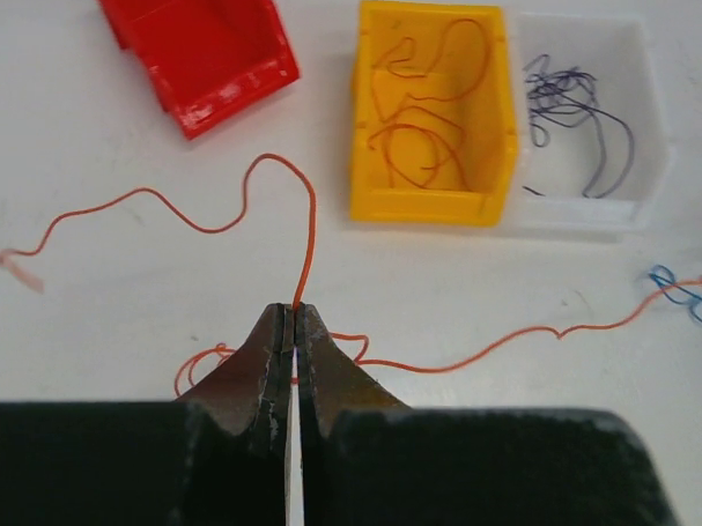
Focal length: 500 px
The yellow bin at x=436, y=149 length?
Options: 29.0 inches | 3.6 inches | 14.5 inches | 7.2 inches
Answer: 7.2 inches
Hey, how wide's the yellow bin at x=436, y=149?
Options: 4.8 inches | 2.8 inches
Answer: 4.8 inches
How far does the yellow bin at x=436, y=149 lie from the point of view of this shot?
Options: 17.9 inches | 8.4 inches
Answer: 17.9 inches
